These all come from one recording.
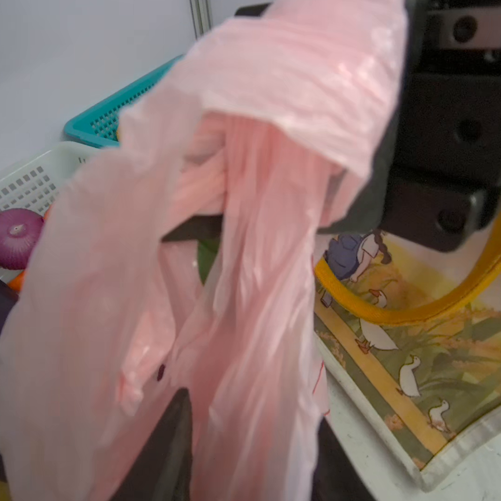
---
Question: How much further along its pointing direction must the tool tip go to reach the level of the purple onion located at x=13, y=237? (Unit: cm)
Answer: I'd say 27.8 centimeters.

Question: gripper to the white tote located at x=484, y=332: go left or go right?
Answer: Should be right.

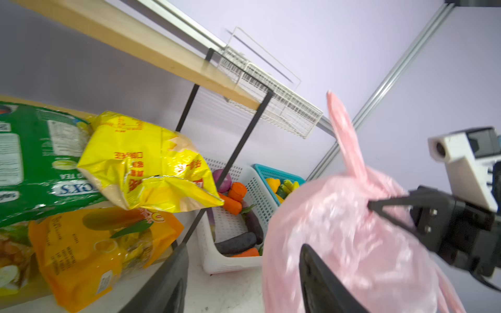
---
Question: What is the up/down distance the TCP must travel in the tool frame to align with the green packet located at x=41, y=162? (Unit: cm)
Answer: Jog 0.5 centimeters up.

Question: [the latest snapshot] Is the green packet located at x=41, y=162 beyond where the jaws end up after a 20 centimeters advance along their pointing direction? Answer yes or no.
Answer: no

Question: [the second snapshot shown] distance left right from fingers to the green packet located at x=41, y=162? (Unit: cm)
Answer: About 19.7 centimeters to the left, I think.

